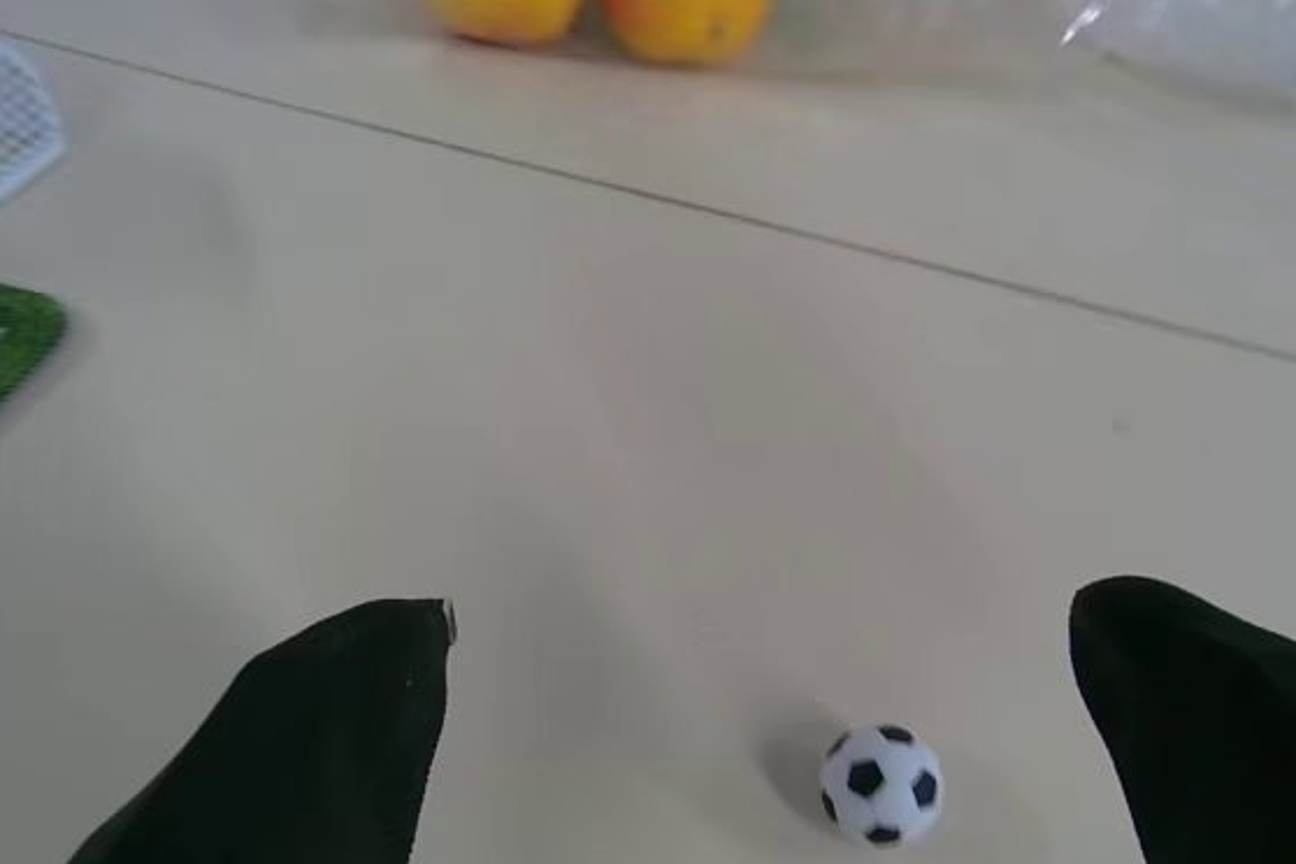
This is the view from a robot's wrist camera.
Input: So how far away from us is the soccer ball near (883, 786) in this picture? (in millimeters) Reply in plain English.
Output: Along the camera's viewing axis, the soccer ball near (883, 786) is 164 millimeters out.
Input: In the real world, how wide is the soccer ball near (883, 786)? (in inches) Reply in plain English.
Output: The soccer ball near (883, 786) is approximately 0.9 inches in width.
